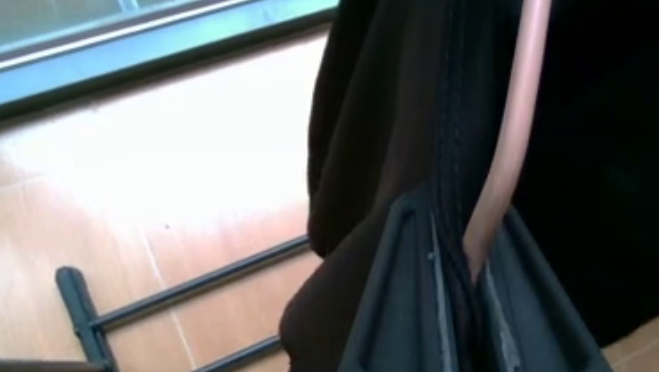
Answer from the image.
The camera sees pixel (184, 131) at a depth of 133 cm.
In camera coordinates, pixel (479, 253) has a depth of 10 cm.
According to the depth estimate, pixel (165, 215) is 127 cm from the camera.
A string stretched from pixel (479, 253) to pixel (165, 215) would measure 122 cm.
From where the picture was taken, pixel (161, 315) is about 120 cm away.
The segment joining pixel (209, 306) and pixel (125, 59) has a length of 56 cm.
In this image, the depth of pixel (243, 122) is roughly 135 cm.
